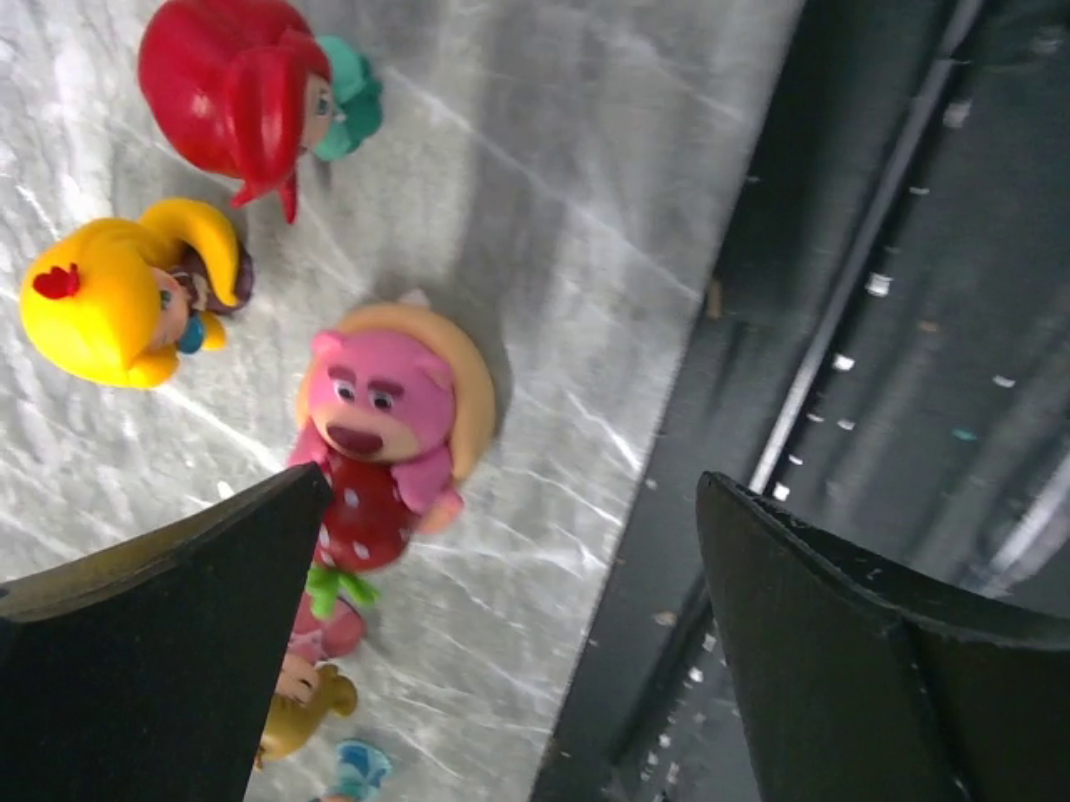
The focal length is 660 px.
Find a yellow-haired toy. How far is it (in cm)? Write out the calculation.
Pixel: (124, 296)
Endpoints: (40, 353), (236, 236)
Size in the image = √((236 − 40)² + (353 − 236)²) = 228 px
Actual size ≈ 5.2 cm
Depth = focal length × actual size ÷ size in the image = 660 × 5.2 ÷ 228 = 15.1 cm
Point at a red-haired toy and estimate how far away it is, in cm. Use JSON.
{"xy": [246, 92], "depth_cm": 11.1}
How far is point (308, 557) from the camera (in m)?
0.144
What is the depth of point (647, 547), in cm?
21.3
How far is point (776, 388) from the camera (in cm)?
17.6
